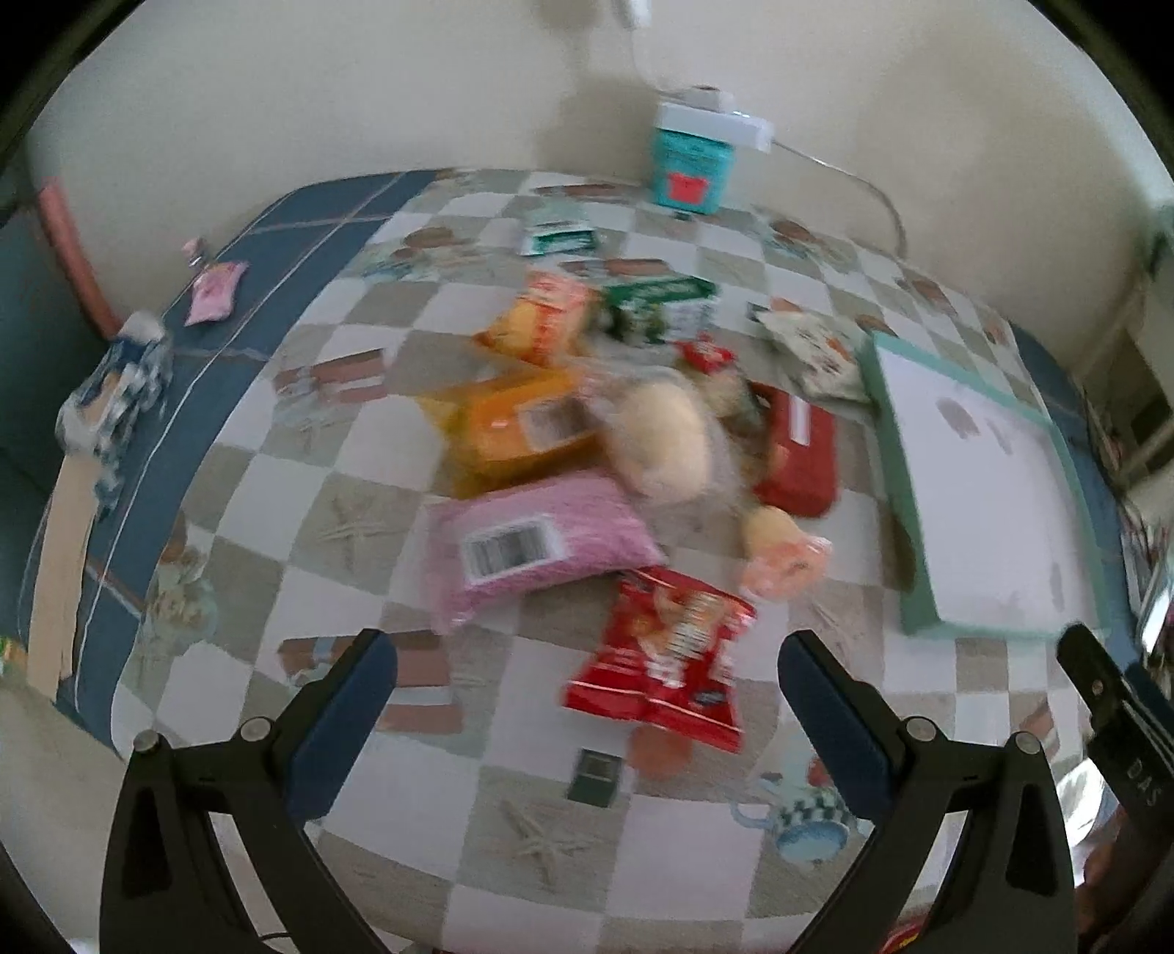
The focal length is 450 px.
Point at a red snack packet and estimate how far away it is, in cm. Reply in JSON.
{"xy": [658, 667], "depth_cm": 15.9}
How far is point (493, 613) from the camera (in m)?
0.206
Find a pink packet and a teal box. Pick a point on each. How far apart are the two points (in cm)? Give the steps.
Pink packet: at (503, 544), depth ≈ 18.3 cm
Teal box: at (690, 166), depth ≈ 35.4 cm
Difference across the image ≈ 38.6 cm
Depth difference = 35.4 - 18.3 = 17.1 cm
Distance = √(difference across the image² + depth difference²) = √(38.6² + 17.1²) = 42.2 cm
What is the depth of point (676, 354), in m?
0.293
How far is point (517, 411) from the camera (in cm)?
21.1
